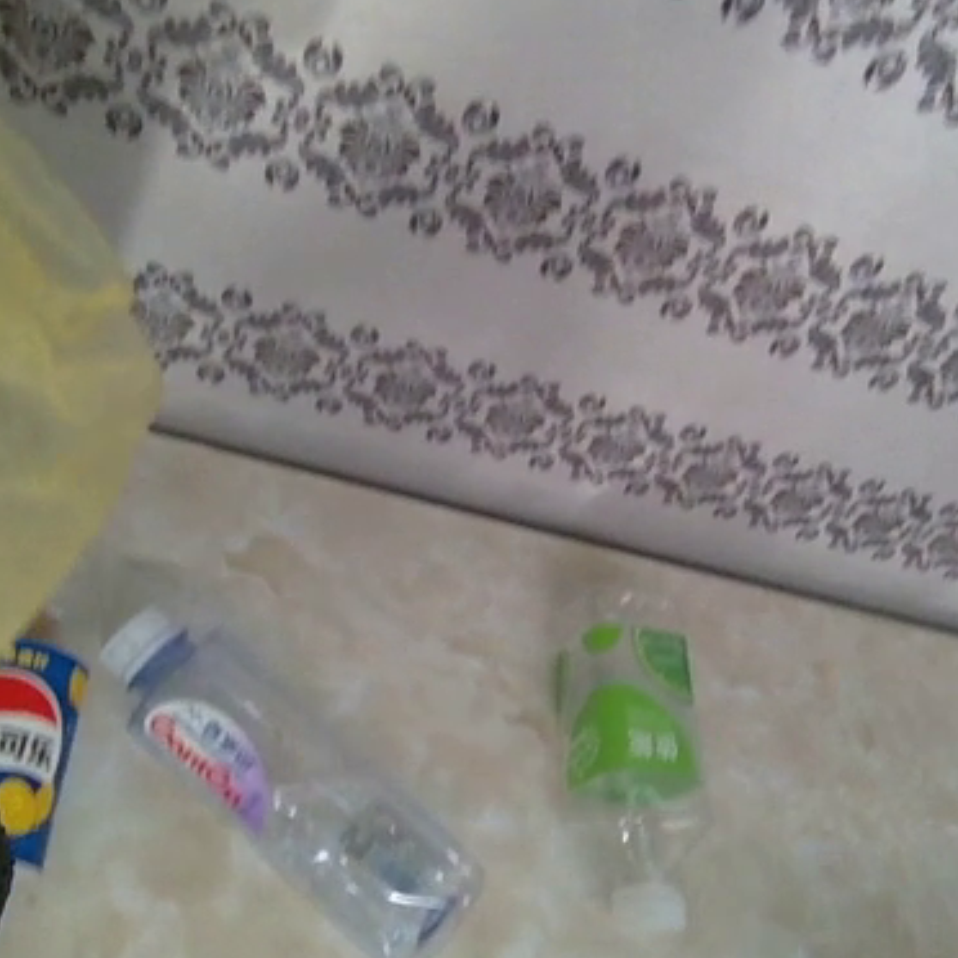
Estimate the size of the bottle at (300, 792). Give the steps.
True size ≈ 19.3 cm
Edges: (123, 626), (450, 933)
Apparent size = √((450 − 123)² + (933 − 626)²) = 449 px
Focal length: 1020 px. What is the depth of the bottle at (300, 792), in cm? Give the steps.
Distance from the camera = focal length × true size ÷ apparent size = 1020 × 19.3 ÷ 449 = 43.8 cm
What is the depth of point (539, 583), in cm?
56.2
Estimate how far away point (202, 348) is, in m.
0.477
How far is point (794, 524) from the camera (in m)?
0.601
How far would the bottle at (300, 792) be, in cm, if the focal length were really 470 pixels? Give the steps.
Distance from the camera = focal length × true size ÷ apparent size = 470 × 19.3 ÷ 449 = 20.2 cm
